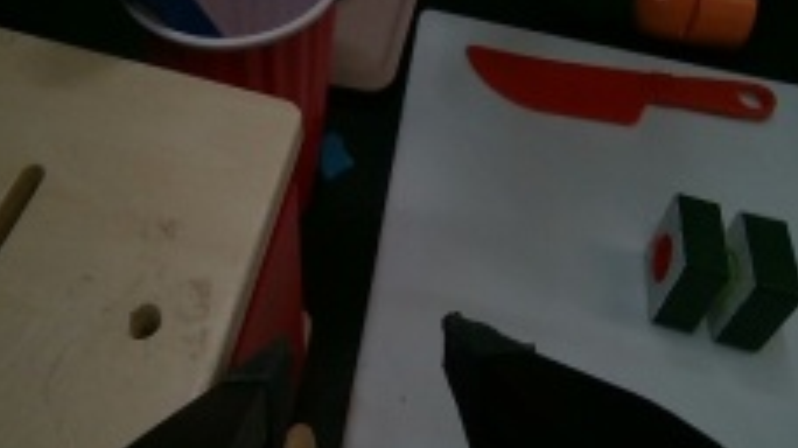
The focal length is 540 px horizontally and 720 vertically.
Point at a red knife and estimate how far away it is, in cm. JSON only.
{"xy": [537, 82], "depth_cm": 33.4}
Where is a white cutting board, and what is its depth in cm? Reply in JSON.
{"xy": [509, 215], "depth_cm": 28.4}
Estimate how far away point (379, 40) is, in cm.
35.5
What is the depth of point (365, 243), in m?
0.279
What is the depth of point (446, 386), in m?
0.236
